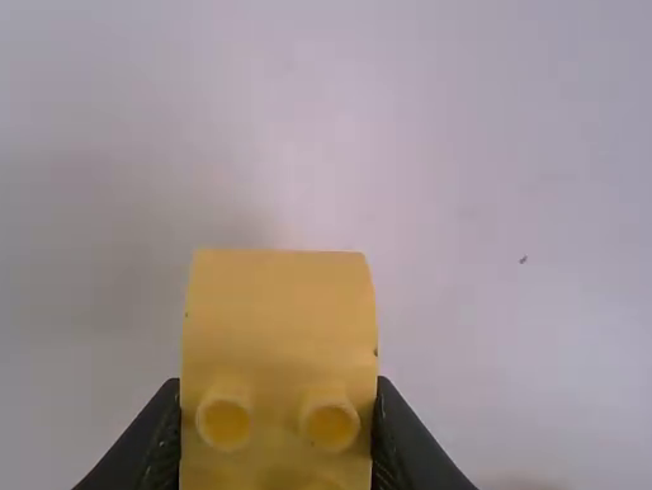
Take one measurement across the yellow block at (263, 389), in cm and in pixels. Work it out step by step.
Actual size: about 3.3 cm
Edge pixels: (182, 389), (374, 389)
Size in the image = 374 - 182 = 192 px
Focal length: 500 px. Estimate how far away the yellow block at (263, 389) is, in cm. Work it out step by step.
Distance from the camera = focal length * actual size / size in the image = 500 * 3.3 / 192 = 8.6 cm
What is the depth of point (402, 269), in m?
0.151
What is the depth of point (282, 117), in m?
0.142
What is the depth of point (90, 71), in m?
0.134
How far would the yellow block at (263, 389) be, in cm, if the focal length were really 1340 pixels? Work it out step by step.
Distance from the camera = focal length * actual size / size in the image = 1340 * 3.3 / 192 = 23.0 cm
